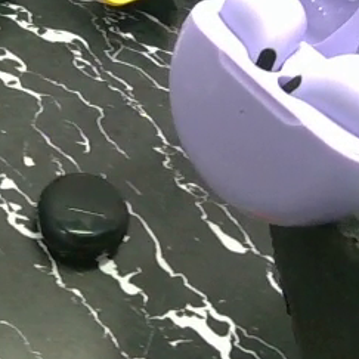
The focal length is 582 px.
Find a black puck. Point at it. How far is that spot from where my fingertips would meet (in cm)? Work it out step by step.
Where the fingertips would meet: at (94, 196), depth ~ 14.9 cm
Black puck: at (83, 216), depth ~ 29.3 cm
Forward = object depth - fingertip depth = 29.3 - 14.9 = 14.4 cm
Right of the fingertips ~ -0.7 cm
Down from the fingertips ~ 2.9 cm
Total distance = sqrt(forward**2 + right**2 + down**2) = sqrt(14.4**2 + (-0.7)**2 + 2.9**2) = 14.7 cm
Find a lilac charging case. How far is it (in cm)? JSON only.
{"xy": [290, 151], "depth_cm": 10.1}
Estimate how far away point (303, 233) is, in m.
0.125
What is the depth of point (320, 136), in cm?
9.5
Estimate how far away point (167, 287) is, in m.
0.300
